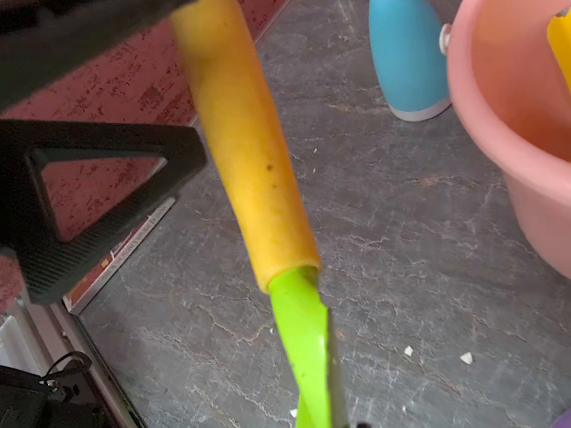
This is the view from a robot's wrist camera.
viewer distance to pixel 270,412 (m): 0.39
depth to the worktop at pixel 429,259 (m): 0.37
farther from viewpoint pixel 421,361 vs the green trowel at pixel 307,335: pixel 421,361
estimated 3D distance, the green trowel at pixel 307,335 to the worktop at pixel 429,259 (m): 0.31
